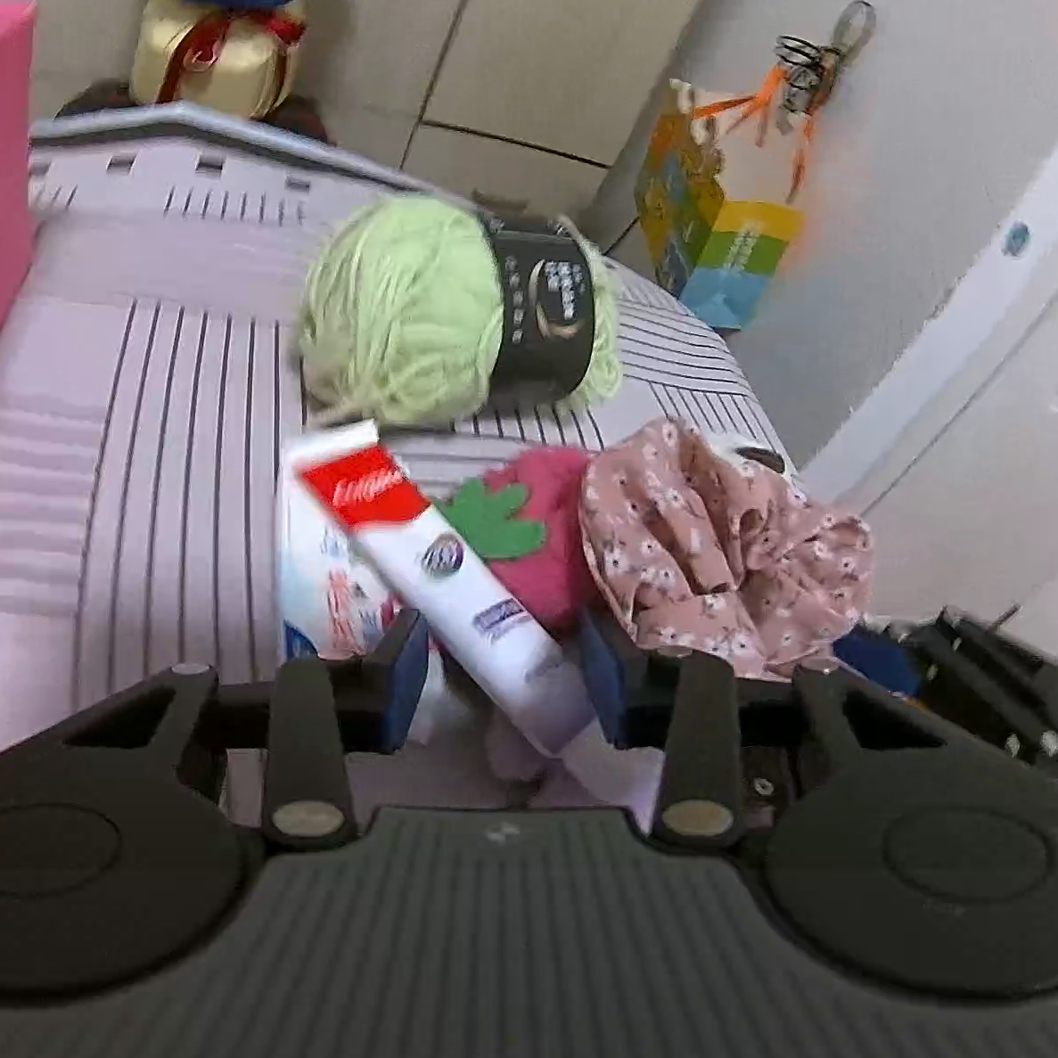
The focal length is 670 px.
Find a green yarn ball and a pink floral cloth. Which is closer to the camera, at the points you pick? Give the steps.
Green yarn ball: pixel (399, 321), depth ≈ 19.2 cm
Pink floral cloth: pixel (711, 553), depth ≈ 16.2 cm
Depths: 16.2 < 19.2
Closer to the camera: pink floral cloth
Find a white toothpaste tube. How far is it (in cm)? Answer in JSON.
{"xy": [355, 478], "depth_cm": 19.4}
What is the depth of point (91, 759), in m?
0.061
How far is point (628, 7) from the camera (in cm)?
81.5
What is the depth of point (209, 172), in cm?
32.2
